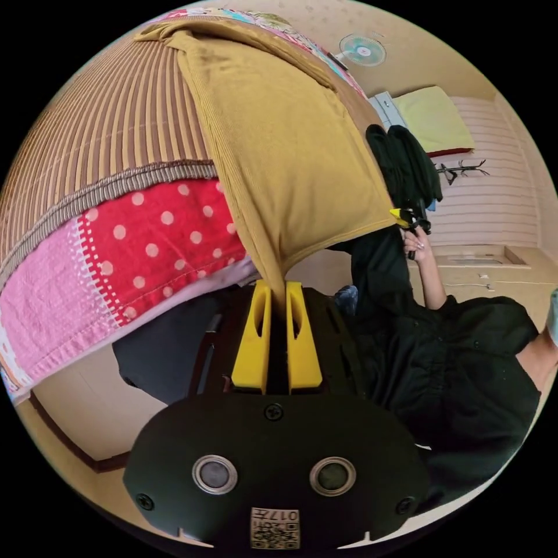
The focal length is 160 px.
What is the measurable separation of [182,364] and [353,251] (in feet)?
2.331

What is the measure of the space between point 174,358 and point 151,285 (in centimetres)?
6.7

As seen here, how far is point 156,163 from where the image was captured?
0.072 m

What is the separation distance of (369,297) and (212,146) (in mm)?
559

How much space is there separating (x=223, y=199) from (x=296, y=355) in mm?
123

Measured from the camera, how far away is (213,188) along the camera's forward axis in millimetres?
105

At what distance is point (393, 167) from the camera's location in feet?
1.458

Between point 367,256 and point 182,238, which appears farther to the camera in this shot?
point 367,256

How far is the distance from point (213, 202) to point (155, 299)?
0.083m

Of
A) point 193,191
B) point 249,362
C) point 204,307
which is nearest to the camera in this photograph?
point 249,362

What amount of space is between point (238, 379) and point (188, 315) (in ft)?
0.296

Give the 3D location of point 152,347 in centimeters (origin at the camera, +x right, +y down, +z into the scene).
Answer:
(-10.6, 5.1, 10.5)

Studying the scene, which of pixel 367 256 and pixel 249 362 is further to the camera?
pixel 367 256

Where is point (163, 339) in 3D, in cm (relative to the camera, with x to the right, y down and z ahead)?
(-9.7, 4.4, 11.0)

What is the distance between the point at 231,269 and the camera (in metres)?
0.150

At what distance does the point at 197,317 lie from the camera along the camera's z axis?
13.1 centimetres

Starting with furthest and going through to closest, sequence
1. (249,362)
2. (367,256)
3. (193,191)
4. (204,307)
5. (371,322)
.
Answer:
1. (367,256)
2. (371,322)
3. (204,307)
4. (193,191)
5. (249,362)

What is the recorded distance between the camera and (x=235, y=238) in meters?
0.133

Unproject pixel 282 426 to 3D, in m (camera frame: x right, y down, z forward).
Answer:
(0.000, 0.046, 0.042)

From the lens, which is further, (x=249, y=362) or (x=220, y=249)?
(x=220, y=249)

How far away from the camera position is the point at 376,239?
1.959 feet

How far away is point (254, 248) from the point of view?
0.345ft

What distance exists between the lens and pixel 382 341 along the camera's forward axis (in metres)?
0.327
